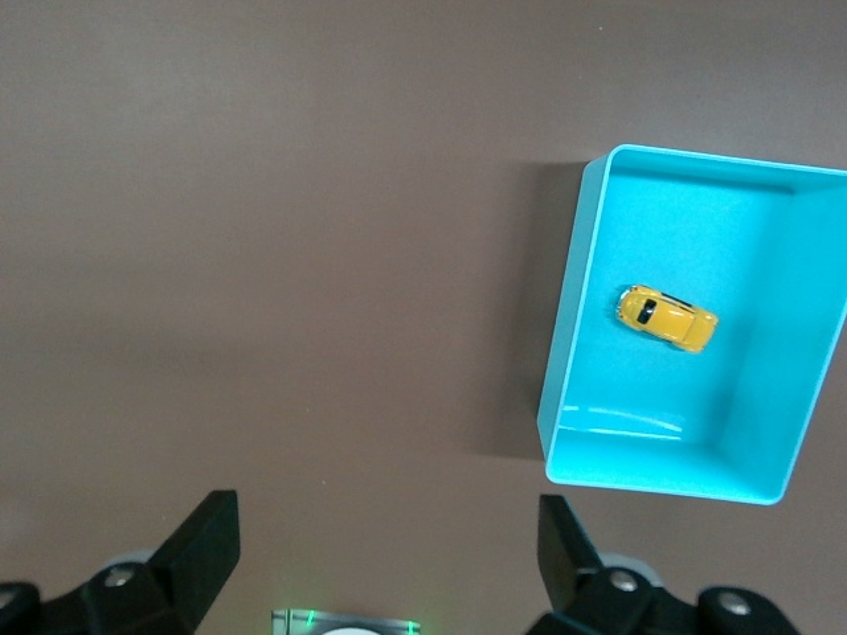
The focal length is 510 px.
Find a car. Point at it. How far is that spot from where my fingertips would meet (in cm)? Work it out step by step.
Where the fingertips would meet: at (393, 505), depth ~ 16.4 cm
Car: at (651, 311), depth ~ 53.0 cm
Ahead = object depth - fingertip depth = 53.0 - 16.4 = 36.6 cm
Right of the fingertips ~ 24.4 cm
Down from the fingertips ~ -6.8 cm
Straight-line distance = sqrt(ahead**2 + right**2 + down**2) = sqrt(36.6**2 + 24.4**2 + (-6.8)**2) = 44.5 cm
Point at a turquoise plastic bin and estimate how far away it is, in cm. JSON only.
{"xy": [739, 237], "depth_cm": 54.0}
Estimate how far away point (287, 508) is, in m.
0.635
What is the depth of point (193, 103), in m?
0.514
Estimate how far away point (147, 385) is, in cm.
59.5
